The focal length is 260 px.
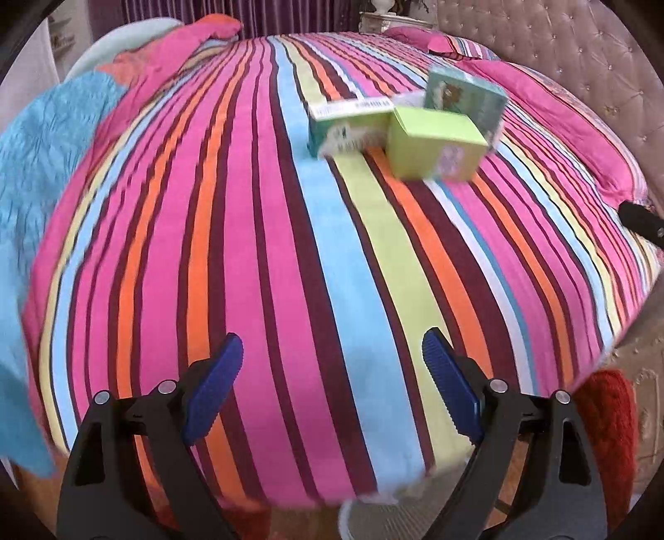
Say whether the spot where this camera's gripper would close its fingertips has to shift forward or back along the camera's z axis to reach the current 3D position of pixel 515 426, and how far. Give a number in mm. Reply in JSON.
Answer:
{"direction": "back", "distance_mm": 83}

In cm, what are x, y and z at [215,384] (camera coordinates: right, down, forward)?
(-4.2, 4.2, 7.9)

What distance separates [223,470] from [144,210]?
23.4 centimetres

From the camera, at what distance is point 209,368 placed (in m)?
0.08

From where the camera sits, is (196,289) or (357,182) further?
(357,182)

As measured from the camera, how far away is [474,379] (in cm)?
7.1

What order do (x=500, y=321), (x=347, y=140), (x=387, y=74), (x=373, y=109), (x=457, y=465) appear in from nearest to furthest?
(x=457, y=465) → (x=500, y=321) → (x=373, y=109) → (x=347, y=140) → (x=387, y=74)

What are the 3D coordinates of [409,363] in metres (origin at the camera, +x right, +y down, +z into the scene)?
(0.046, 0.055, 0.139)

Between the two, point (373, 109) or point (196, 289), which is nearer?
point (196, 289)

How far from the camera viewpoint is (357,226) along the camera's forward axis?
7.35 inches

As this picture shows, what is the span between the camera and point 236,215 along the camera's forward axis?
0.628 ft

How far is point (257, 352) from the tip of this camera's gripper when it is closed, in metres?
0.05

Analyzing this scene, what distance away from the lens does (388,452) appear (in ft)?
0.39

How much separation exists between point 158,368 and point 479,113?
34.7cm

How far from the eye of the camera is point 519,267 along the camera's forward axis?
17.3 centimetres

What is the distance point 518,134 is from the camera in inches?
12.52

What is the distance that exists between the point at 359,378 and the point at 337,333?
0.03 meters

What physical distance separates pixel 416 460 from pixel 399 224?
0.17 m

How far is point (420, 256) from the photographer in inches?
6.88

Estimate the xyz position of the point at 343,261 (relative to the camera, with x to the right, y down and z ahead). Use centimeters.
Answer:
(0.8, -0.6, 17.1)

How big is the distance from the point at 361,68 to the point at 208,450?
642 millimetres

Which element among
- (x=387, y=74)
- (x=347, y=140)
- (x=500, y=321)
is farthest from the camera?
(x=387, y=74)

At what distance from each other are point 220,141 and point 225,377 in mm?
268

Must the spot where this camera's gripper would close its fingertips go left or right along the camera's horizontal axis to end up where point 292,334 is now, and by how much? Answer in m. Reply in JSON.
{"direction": "left", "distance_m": 0.023}

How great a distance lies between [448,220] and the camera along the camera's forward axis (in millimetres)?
195

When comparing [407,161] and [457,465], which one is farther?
[407,161]

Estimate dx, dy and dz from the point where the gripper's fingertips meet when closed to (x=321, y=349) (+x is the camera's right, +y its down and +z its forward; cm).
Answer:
(-0.5, 1.1, 1.2)
